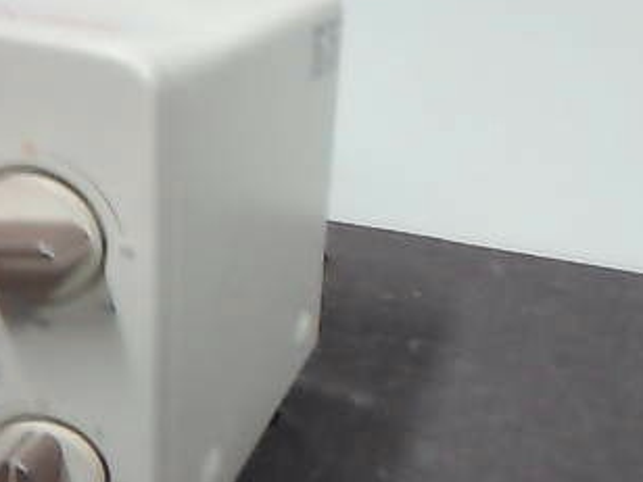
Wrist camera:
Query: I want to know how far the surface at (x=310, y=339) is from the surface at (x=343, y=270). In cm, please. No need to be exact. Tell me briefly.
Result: Roughly 20 cm in a straight line.
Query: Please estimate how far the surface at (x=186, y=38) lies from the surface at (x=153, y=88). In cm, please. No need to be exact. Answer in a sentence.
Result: The distance is about 4 cm.
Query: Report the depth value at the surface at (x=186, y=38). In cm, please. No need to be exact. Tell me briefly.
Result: Depth: 27 cm.
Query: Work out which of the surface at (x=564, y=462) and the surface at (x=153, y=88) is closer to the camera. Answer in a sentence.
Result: It looks like the surface at (x=153, y=88) is nearer.
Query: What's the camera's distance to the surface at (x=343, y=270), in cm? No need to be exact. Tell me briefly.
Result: Maybe 67 cm.
